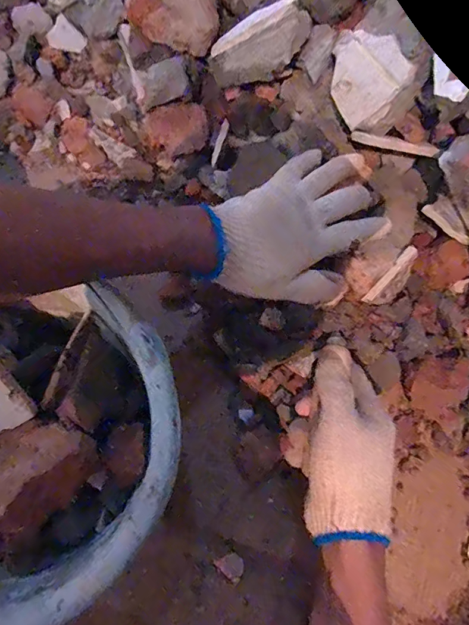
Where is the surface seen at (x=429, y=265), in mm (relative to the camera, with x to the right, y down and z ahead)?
(205, -50, 441)

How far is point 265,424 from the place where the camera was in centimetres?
44.5

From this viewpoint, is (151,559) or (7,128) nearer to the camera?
(151,559)

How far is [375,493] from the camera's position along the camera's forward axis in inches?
12.40

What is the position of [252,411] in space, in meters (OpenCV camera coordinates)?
(0.019, 0.105, 0.447)

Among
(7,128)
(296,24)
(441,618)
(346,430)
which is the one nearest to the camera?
(346,430)

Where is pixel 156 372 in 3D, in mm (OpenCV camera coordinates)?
(-58, 45, 315)

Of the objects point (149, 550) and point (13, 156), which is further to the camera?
point (13, 156)

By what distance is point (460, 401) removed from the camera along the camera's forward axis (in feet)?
1.45

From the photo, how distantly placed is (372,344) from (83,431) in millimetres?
289

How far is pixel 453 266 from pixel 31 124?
0.52 metres

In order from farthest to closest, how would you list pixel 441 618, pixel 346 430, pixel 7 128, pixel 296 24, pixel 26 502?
pixel 7 128 > pixel 441 618 > pixel 296 24 > pixel 346 430 > pixel 26 502

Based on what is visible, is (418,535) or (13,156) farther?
(13,156)

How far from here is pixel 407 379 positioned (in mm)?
439

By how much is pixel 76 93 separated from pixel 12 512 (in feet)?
1.59

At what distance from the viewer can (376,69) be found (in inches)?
14.10

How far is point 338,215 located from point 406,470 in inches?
10.75

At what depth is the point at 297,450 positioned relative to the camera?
14.58 inches

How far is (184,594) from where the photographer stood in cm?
42.8

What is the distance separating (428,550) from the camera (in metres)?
0.43

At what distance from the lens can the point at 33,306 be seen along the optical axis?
0.38 meters

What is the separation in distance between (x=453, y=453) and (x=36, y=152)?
1.969 feet

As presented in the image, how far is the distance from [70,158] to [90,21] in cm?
16.5
